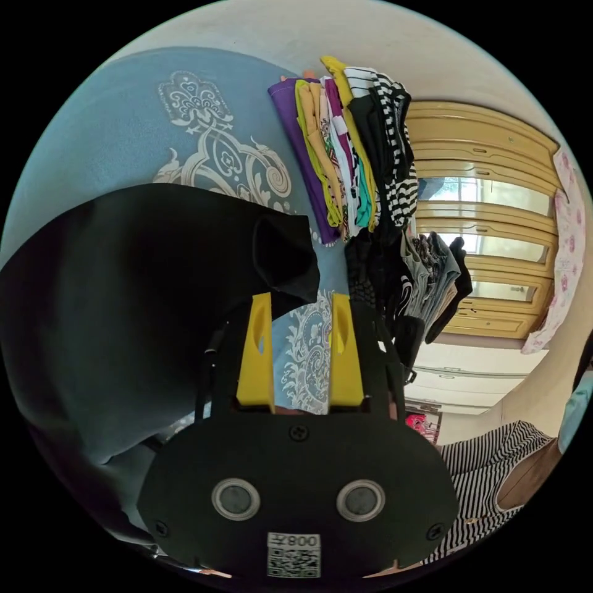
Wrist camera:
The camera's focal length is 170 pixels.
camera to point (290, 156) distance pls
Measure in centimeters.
29.2
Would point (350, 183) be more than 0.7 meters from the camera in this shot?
No
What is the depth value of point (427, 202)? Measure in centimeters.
96.2
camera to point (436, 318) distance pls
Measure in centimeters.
54.8
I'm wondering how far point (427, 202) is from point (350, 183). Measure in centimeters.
115.5
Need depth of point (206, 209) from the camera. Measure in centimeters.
16.0
